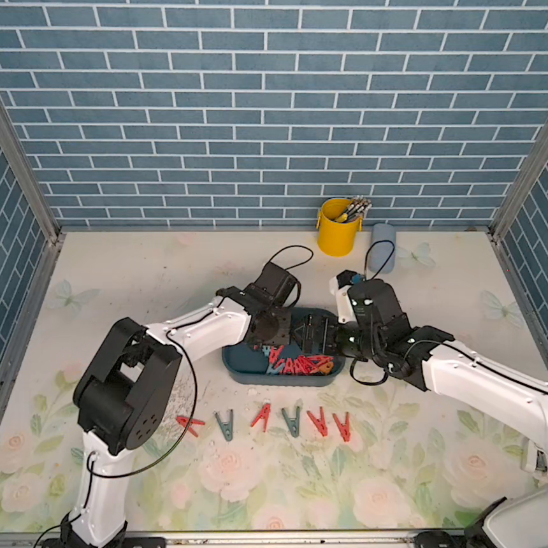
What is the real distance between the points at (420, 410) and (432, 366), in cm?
37.6
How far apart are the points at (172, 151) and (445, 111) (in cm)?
60.9
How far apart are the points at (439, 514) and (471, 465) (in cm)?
11.3
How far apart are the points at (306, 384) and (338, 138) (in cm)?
54.5
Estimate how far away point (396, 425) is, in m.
0.905
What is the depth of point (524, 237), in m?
1.174
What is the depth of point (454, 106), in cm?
99.9
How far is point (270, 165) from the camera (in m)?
1.117
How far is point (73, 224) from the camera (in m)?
1.260
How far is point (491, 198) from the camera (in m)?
1.200
